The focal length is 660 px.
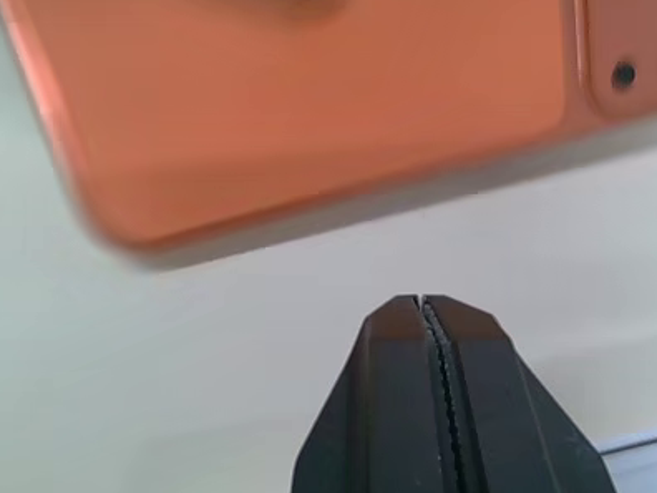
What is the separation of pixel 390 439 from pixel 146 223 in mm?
99

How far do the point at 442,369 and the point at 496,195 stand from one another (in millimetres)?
103

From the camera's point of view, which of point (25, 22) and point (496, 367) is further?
point (25, 22)

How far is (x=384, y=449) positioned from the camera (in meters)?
0.062

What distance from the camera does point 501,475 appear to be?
0.059m

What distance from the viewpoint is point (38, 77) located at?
140 millimetres

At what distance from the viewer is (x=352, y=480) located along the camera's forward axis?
0.061 meters

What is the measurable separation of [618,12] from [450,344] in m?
0.112

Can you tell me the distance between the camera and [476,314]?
0.280ft

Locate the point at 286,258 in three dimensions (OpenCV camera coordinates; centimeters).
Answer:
(-1.0, 0.3, 15.7)

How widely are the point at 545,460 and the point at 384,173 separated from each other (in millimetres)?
97

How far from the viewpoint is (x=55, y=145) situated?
0.143 meters

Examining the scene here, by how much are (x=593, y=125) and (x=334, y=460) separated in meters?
0.125

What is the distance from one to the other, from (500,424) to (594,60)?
4.59 inches

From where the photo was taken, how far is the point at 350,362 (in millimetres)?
77

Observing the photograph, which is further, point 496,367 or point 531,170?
point 531,170

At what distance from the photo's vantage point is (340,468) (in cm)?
6.4

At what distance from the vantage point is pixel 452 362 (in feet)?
0.242

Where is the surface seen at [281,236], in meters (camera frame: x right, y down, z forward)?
(-0.011, -0.002, 0.159)

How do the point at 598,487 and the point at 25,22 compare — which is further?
the point at 25,22

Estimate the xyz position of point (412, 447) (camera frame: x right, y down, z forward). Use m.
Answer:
(0.008, 0.020, 0.063)
